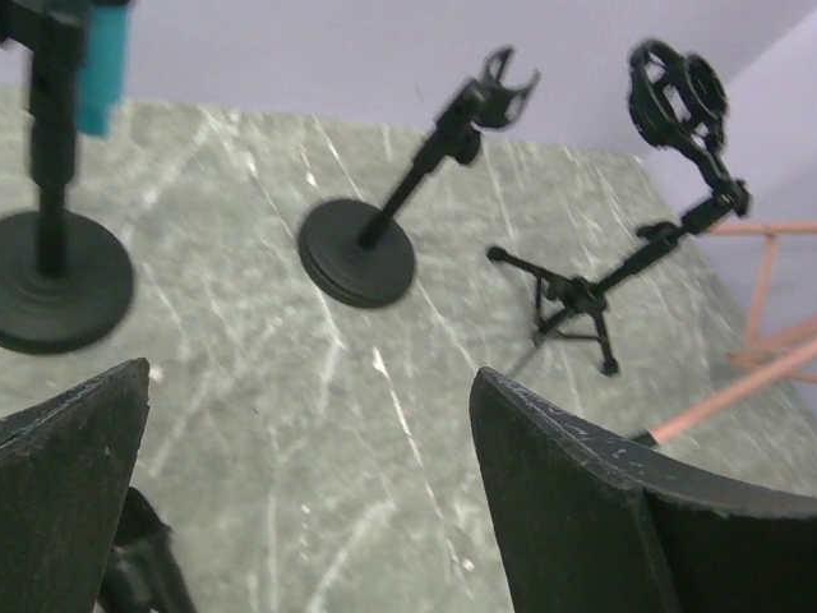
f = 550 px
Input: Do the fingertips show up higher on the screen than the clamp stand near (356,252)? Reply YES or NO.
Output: NO.
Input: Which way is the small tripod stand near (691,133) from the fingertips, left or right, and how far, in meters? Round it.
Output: Right 0.26 meters.
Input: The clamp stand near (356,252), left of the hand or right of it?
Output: Right.
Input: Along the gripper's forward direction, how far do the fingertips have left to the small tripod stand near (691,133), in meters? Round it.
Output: About 0.26 meters.
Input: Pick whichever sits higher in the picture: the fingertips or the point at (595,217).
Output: The point at (595,217).
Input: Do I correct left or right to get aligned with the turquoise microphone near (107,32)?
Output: Left.
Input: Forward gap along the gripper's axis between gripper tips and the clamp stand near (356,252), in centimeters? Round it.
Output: About 26 centimeters.
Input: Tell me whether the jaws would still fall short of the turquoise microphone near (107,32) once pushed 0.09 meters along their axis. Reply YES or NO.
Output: YES.
